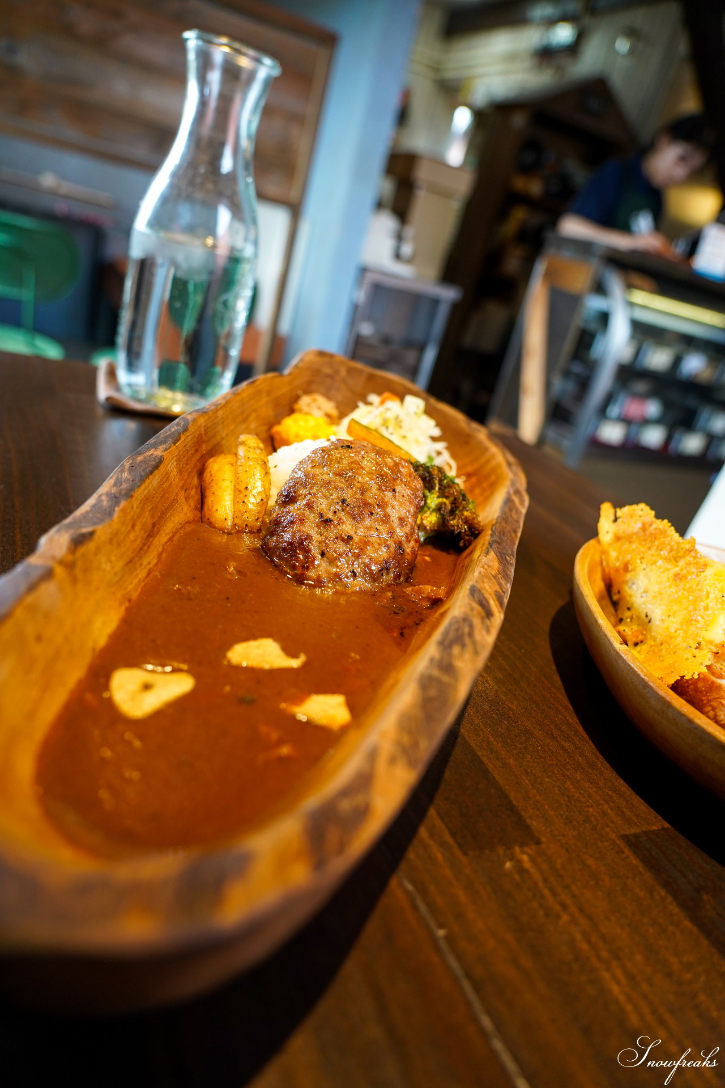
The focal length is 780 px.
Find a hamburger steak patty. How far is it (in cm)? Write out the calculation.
Pixel: (347, 518)
Endpoints: (273, 561), (416, 476)
Apparent size = √((416 − 273)² + (561 − 476)²) = 166 px
Real size ≈ 7.9 cm
Depth = focal length × real size ÷ apparent size = 780 × 7.9 ÷ 166 = 37.1 cm
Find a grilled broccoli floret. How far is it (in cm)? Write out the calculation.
Pixel: (444, 507)
Endpoints: (421, 462), (467, 546)
Apparent size = √((467 − 421)² + (546 − 462)²) = 96 px
Real size ≈ 5.3 cm
Depth = focal length × real size ÷ apparent size = 780 × 5.3 ÷ 96 = 43.1 cm
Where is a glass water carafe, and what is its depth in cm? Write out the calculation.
Pixel: (198, 236)
Endpoints: (165, 409), (230, 41)
Apparent size = √((230 − 165)² + (409 − 41)²) = 374 px
Real size ≈ 26.8 cm
Depth = focal length × real size ÷ apparent size = 780 × 26.8 ÷ 374 = 55.9 cm
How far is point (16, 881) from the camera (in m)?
0.176
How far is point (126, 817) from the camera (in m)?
0.220
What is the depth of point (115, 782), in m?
0.227
